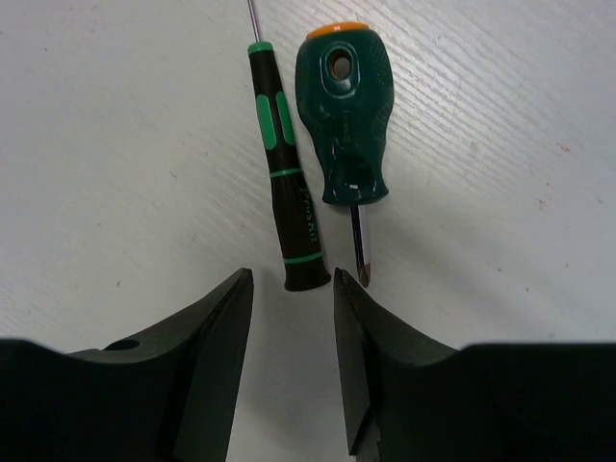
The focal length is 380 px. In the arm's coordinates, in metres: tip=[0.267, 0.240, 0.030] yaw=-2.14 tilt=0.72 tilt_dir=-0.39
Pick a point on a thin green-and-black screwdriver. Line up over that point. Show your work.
Thin green-and-black screwdriver: pixel (292, 201)
Going straight down, the gripper lands at: (294, 275)
Offset right in the image: about -0.001 m
Offset up in the image: about 0.030 m
Image right, in the arm's axes = (cos(yaw), sin(yaw)) = (cos(-2.14), sin(-2.14)) = (-0.539, -0.842)
Image up, in the arm's axes = (-sin(yaw), cos(yaw)) = (0.842, -0.539)
Move = offset right * image right + offset up * image up = -0.001 * (-0.539, -0.842) + 0.030 * (0.842, -0.539) = (0.026, -0.015) m
Target = tip + move = (0.267, 0.240) + (0.026, -0.015) = (0.293, 0.225) m
Distance to move = sqrt(0.026^2 + (-0.015)^2) = 0.030 m
Lined up before moving (within 0.02 m)? 0.030 >= 0.02, so no
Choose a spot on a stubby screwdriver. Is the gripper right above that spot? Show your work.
Stubby screwdriver: pixel (343, 69)
Going straight down, the gripper lands at: (294, 275)
Offset right in the image: about 0.019 m
Offset up in the image: about 0.075 m
Image right, in the arm's axes = (cos(yaw), sin(yaw)) = (cos(-2.14), sin(-2.14)) = (-0.539, -0.842)
Image up, in the arm's axes = (-sin(yaw), cos(yaw)) = (0.842, -0.539)
Move = offset right * image right + offset up * image up = 0.019 * (-0.539, -0.842) + 0.075 * (0.842, -0.539) = (0.053, -0.056) m
Target = tip + move = (0.267, 0.240) + (0.053, -0.056) = (0.320, 0.184) m
Distance to move = sqrt(0.053^2 + (-0.056)^2) = 0.077 m
Lined up (within 0.02 m)? 0.077 >= 0.02, so no
